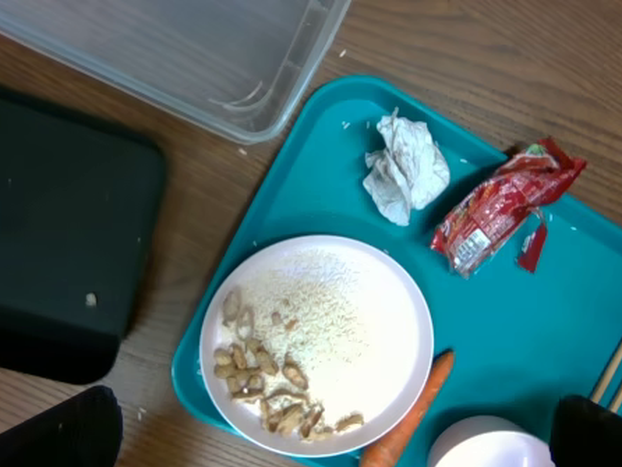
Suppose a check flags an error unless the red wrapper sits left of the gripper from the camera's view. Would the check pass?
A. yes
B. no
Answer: B
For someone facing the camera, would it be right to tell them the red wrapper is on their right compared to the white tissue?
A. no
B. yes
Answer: A
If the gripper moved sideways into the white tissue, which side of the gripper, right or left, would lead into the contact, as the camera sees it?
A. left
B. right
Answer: B
